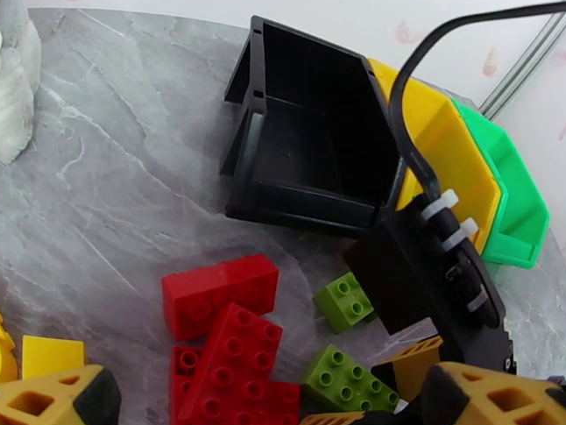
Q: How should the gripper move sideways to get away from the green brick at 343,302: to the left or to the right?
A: Left.
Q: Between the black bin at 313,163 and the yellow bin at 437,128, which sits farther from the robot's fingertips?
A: The yellow bin.
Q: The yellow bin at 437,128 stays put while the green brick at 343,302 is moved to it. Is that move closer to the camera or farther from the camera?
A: Farther.
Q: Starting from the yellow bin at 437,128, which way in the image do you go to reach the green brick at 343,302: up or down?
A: Down.
